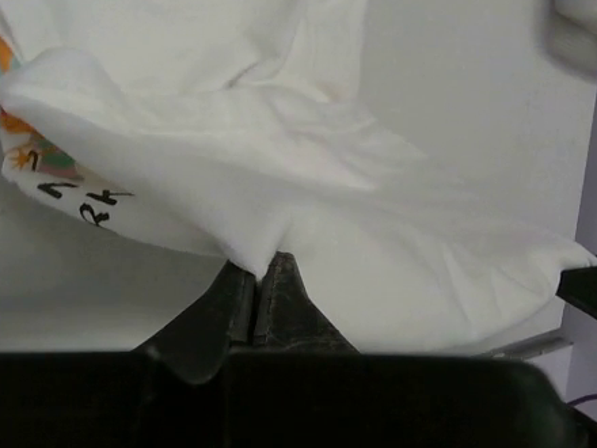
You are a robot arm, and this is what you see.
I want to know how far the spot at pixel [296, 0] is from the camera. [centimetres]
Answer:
about 35.4 cm
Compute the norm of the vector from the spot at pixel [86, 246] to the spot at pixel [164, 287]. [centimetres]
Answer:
about 6.1 cm
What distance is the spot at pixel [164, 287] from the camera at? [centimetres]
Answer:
about 34.9 cm
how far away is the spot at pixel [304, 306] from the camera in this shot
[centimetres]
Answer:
about 10.1 cm
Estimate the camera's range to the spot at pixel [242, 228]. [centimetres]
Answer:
about 14.3 cm
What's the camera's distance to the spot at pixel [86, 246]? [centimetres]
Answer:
about 31.0 cm
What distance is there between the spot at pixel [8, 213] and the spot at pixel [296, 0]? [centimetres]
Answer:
about 22.4 cm
